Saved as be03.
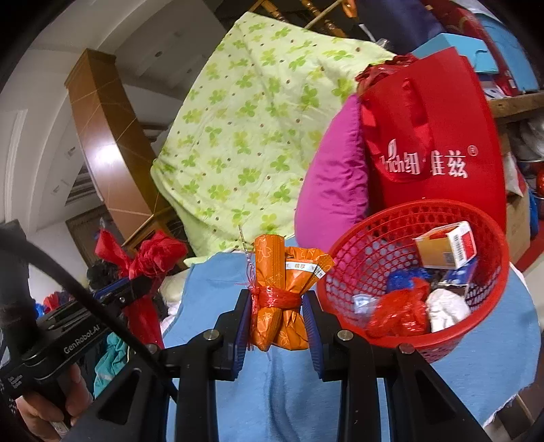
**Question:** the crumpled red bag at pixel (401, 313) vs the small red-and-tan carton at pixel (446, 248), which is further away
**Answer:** the small red-and-tan carton

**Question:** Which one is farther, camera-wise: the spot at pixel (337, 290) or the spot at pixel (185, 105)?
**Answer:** the spot at pixel (185, 105)

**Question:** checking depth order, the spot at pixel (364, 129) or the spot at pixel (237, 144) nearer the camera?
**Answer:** the spot at pixel (364, 129)

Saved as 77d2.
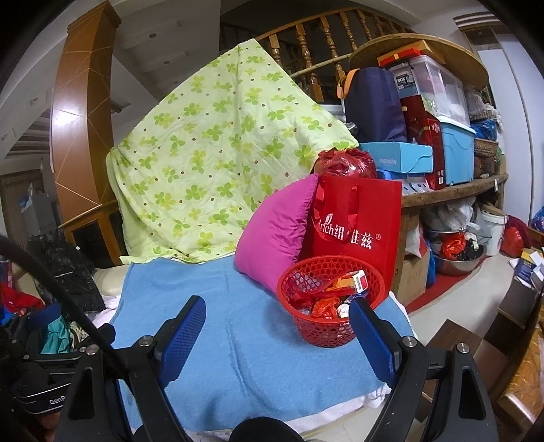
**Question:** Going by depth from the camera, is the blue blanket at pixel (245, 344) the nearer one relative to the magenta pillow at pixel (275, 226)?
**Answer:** yes

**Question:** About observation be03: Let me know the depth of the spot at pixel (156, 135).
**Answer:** 136.4 inches

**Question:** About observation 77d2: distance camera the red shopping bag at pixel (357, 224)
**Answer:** 19.6 inches

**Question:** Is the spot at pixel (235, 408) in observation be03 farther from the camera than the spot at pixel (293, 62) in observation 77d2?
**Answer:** no

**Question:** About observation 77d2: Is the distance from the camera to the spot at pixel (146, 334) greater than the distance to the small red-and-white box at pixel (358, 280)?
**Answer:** yes

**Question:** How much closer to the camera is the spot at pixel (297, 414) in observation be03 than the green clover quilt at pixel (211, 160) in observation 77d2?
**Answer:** 37.1 inches

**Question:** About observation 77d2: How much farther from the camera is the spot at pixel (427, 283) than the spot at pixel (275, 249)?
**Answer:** 14.5 inches

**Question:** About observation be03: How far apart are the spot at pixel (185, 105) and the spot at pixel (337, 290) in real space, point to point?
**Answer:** 54.0 inches

